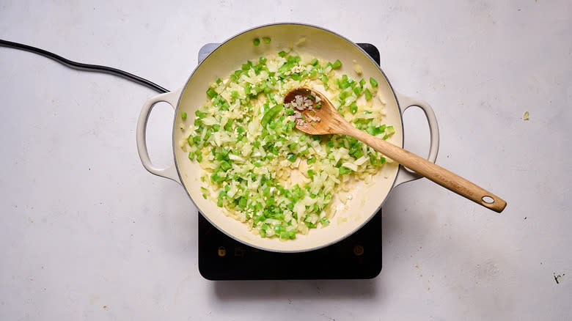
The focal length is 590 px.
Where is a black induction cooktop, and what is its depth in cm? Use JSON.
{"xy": [290, 265], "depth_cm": 85.5}
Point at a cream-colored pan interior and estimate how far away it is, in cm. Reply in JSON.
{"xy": [232, 63], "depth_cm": 84.8}
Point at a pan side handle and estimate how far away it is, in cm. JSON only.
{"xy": [143, 135], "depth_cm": 77.8}
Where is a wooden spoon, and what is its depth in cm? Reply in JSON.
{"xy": [387, 149], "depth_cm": 76.7}
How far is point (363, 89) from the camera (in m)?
0.84
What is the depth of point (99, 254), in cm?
92.7
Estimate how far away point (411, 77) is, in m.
0.93
